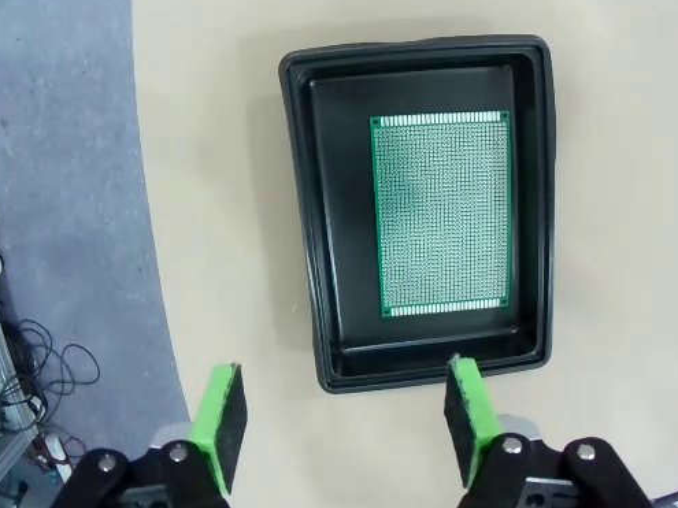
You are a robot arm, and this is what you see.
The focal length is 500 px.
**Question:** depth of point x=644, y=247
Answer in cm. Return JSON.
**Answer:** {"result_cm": 29}

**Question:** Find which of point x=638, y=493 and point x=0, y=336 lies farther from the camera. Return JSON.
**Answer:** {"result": "point x=0, y=336"}

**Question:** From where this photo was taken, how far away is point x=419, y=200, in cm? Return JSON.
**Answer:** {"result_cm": 28}

